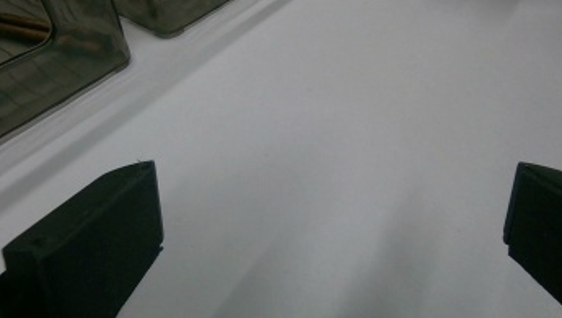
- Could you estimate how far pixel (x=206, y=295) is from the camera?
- 0.130 m
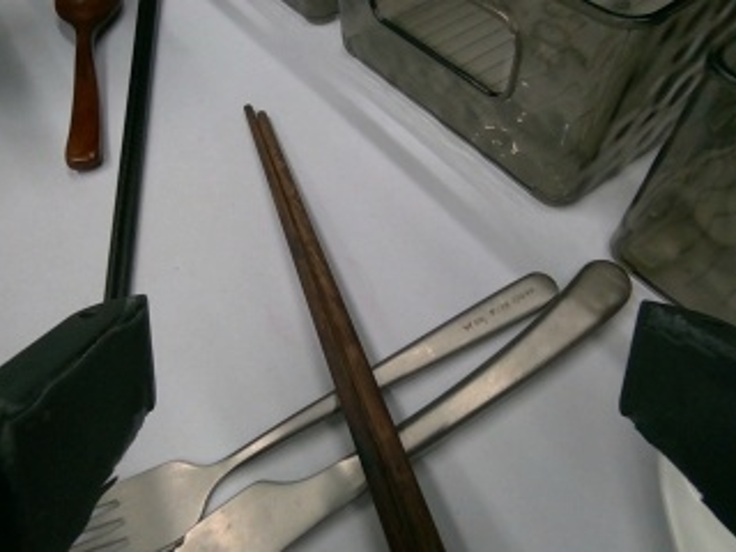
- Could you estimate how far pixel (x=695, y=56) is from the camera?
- 0.167 m
